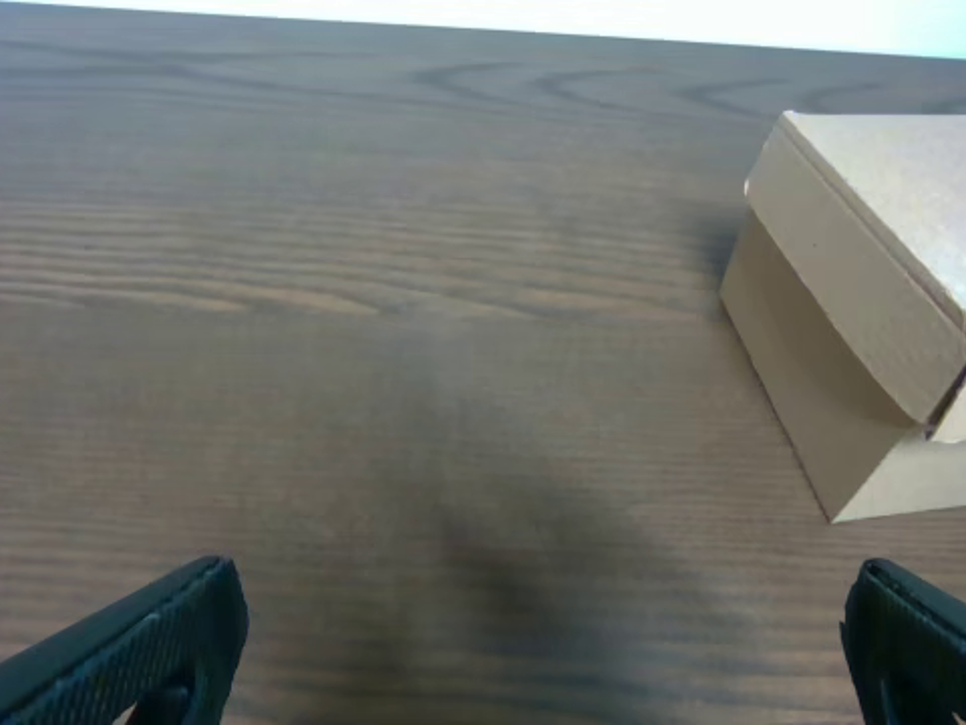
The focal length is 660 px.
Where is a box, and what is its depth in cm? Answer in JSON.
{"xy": [952, 278], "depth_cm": 19.4}
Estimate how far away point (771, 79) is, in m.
0.52
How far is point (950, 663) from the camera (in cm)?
7.1
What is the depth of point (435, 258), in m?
0.34
